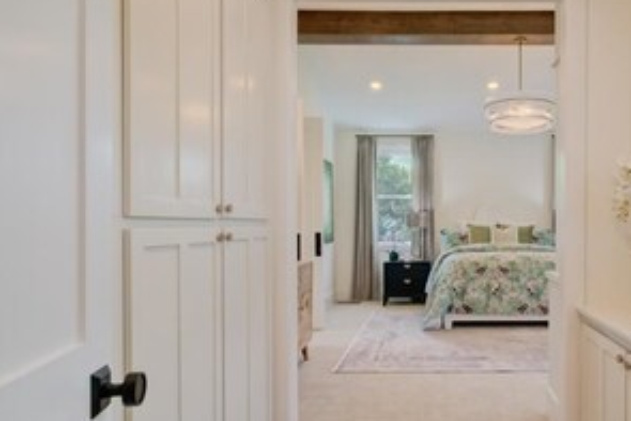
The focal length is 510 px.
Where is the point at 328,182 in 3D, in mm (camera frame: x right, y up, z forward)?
(271, 362, 7218)

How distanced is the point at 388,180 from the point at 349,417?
5409mm

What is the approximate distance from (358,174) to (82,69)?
707 cm

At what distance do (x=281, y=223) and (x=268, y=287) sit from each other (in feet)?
0.93

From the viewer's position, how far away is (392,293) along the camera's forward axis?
722 cm

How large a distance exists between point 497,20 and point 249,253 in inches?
91.6

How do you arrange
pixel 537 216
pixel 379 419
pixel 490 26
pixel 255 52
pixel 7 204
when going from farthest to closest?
1. pixel 537 216
2. pixel 490 26
3. pixel 379 419
4. pixel 255 52
5. pixel 7 204

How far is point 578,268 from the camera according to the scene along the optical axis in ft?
6.84

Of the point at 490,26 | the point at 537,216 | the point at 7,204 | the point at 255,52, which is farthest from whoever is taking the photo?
the point at 537,216

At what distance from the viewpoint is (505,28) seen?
128 inches

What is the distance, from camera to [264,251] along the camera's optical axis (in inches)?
89.8

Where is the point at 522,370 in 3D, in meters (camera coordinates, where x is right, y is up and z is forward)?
(1.53, -1.18, 3.47)

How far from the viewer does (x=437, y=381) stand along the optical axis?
133 inches

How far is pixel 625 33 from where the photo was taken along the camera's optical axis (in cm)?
208

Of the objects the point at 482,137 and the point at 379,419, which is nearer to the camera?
the point at 379,419

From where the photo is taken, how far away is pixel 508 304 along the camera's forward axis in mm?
5067

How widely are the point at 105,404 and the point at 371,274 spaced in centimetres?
692

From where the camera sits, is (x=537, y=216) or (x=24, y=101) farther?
(x=537, y=216)

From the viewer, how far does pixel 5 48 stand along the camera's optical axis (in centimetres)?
70

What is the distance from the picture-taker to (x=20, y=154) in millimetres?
716

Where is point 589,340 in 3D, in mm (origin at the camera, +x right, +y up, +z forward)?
(1174, -561, 1968)

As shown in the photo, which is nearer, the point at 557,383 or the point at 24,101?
the point at 24,101

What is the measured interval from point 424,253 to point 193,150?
20.5ft
